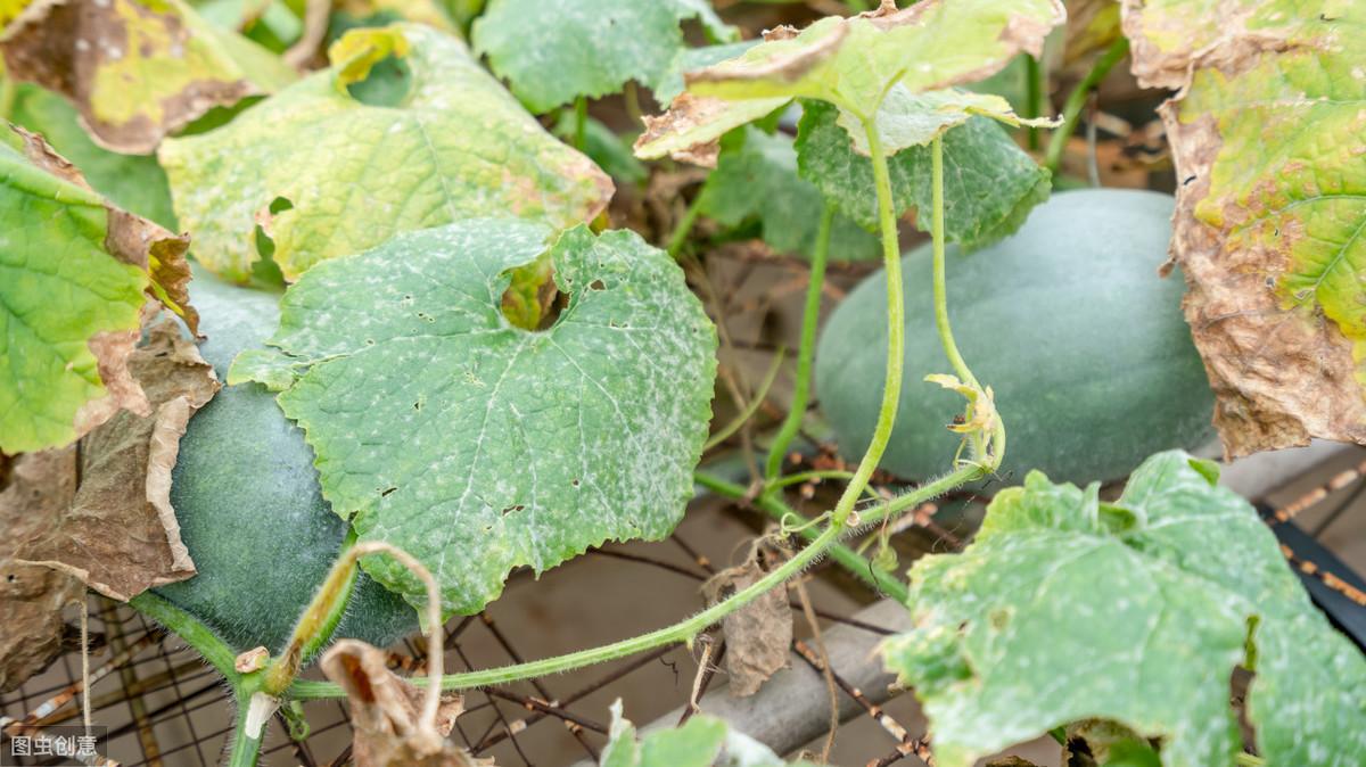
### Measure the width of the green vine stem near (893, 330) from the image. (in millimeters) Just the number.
7

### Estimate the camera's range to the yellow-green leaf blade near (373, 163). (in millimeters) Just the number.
851

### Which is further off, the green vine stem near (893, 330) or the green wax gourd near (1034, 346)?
green wax gourd

